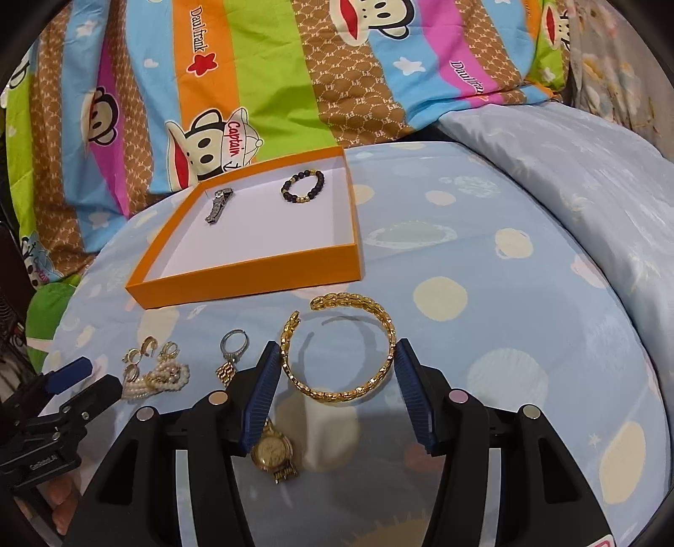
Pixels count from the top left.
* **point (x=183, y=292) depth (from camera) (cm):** 18.1
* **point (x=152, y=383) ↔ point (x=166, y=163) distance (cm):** 49.5
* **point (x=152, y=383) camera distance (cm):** 13.5
